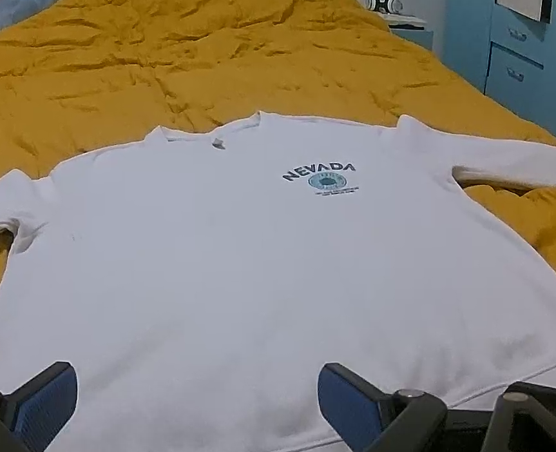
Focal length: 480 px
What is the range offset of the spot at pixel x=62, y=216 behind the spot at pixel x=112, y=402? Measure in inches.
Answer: 8.8 inches
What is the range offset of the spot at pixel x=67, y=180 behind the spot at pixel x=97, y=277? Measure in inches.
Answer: 7.6 inches
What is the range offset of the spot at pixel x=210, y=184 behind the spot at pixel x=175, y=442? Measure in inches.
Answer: 12.0 inches
